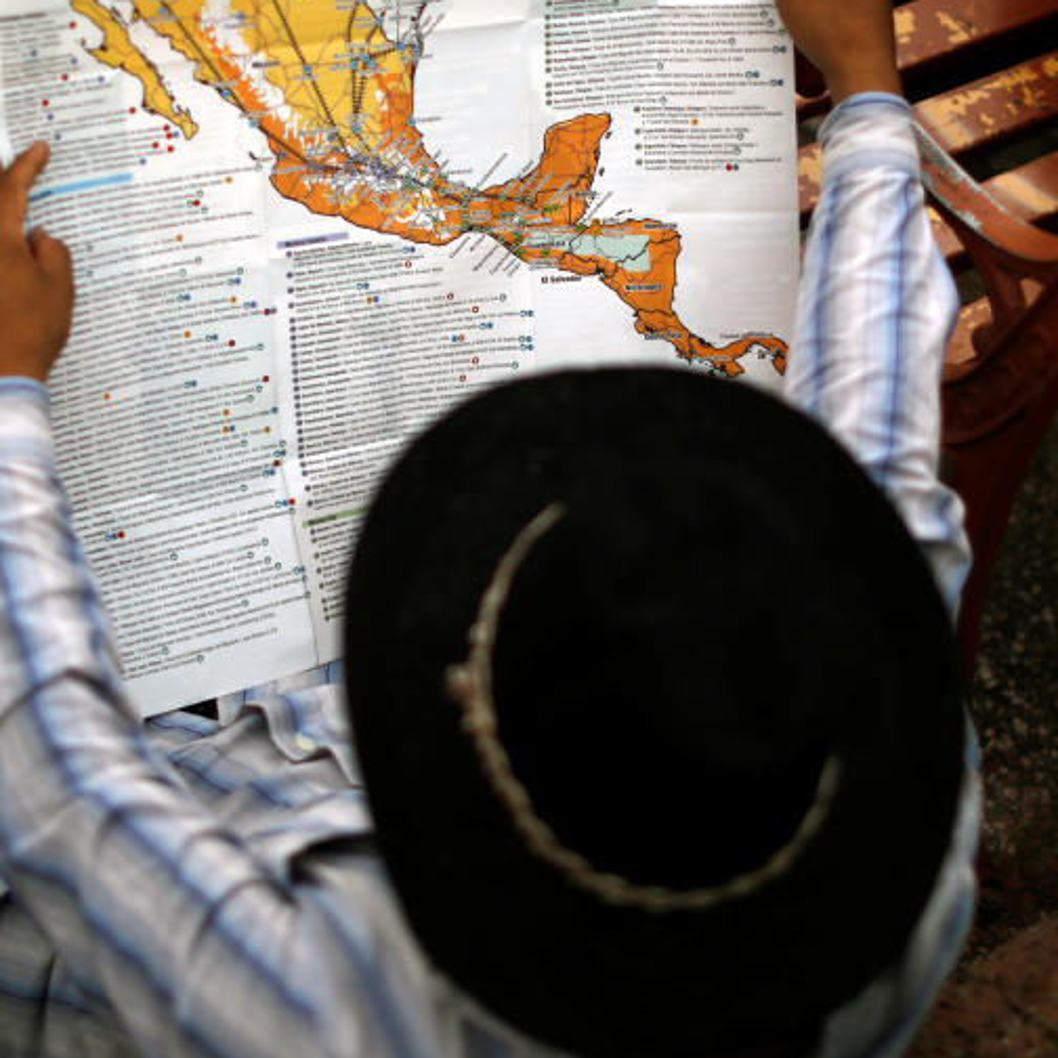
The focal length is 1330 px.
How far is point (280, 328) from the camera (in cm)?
89.5
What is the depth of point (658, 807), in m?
0.503
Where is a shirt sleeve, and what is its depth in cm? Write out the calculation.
Pixel: (880, 324)
Edges: (851, 97), (951, 614)
Span in pixels = √((951 - 851)² + (614 - 97)²) = 527 px
True span ≈ 29.6 cm
Depth = focal length × true span / span in pixels = 1330 × 29.6 / 527 = 74.7 cm
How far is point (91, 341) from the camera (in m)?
0.883
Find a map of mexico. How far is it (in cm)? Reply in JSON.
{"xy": [372, 173], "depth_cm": 91.7}
